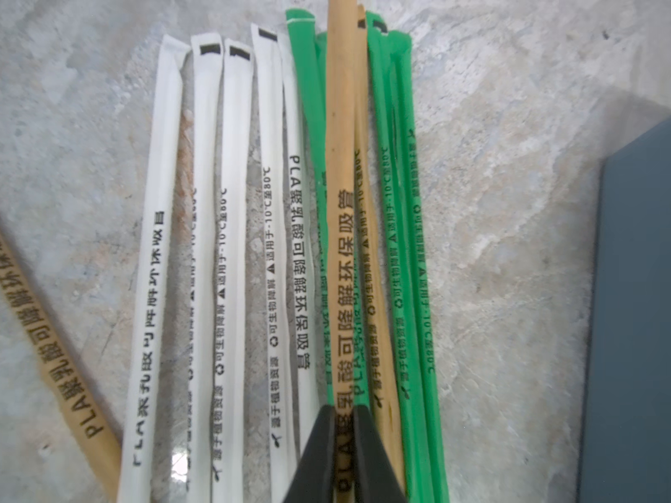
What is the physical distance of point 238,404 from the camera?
11.6 cm

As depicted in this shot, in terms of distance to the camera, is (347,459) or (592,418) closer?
(347,459)

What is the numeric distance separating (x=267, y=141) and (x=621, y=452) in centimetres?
20.1

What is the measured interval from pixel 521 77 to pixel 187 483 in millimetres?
253

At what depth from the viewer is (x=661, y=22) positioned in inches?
7.30

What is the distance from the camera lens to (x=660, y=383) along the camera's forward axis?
0.348 ft

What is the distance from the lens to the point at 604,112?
168 millimetres

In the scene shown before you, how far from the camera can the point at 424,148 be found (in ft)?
0.489

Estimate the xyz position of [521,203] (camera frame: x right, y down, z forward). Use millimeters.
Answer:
(103, -25, 151)

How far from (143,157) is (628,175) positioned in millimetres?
241

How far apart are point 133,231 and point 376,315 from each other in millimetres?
112

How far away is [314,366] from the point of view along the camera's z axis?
0.122 m

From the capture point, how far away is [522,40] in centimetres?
16.8

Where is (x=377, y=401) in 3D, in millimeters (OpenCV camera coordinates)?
(19, 61, 121)

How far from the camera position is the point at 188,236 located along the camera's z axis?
12.8cm

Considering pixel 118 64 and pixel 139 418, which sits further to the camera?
pixel 118 64

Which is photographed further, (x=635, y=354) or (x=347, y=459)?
(x=635, y=354)

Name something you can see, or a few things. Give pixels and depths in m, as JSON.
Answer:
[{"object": "loose straws", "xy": [232, 217], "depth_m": 0.126}, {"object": "marble tabletop", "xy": [515, 217], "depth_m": 0.149}]
